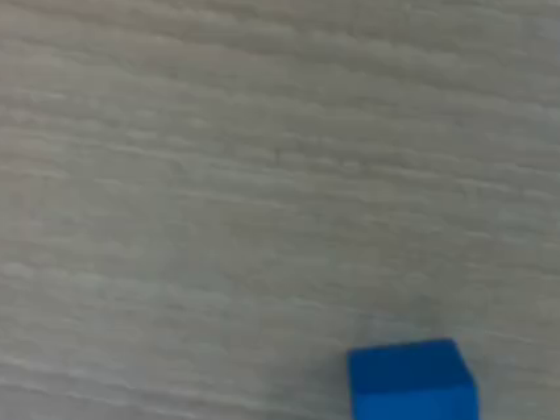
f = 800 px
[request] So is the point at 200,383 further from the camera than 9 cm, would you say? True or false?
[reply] True
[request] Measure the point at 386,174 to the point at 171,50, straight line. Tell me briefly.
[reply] Roughly 5.3 cm in a straight line.
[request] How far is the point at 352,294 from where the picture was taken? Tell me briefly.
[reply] Approximately 18.2 cm.
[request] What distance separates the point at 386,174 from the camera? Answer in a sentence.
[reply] The camera is 17.7 cm from the point at 386,174.
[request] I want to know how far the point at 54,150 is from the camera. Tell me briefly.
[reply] Depth: 17.5 cm.
